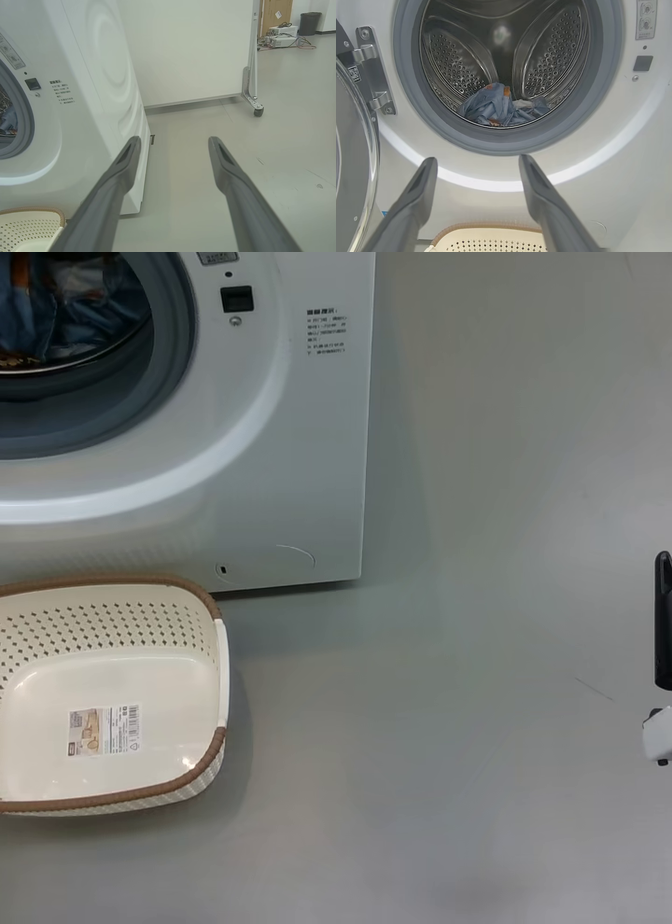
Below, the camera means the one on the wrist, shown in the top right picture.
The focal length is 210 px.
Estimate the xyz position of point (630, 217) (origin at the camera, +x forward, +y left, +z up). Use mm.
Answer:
(444, -255, -185)

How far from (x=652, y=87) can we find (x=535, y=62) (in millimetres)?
356

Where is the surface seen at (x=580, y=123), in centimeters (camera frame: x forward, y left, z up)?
(39.2, -13.4, 0.3)

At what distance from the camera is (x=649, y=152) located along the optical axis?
1.211 feet

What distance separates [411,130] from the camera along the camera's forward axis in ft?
1.230

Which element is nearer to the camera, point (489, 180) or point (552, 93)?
point (489, 180)

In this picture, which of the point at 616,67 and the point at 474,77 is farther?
the point at 474,77

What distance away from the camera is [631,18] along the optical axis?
31.0cm

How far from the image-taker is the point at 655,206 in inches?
30.97

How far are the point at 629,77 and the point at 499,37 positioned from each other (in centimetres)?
37.0

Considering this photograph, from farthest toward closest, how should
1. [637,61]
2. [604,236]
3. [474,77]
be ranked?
1. [474,77]
2. [604,236]
3. [637,61]

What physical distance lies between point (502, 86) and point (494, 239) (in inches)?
13.79

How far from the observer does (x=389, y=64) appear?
30.6 centimetres

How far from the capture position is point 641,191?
0.408 meters

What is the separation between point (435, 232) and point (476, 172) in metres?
0.213

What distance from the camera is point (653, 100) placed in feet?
1.111

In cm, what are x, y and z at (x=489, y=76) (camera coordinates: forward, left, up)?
(65.7, 4.5, 15.5)

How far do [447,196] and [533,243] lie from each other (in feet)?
0.697

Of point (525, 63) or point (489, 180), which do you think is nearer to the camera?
point (489, 180)

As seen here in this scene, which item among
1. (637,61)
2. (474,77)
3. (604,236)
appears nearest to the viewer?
(637,61)

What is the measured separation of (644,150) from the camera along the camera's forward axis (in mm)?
368

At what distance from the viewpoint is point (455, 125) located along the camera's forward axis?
0.388 meters

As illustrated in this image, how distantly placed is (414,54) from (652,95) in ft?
1.186
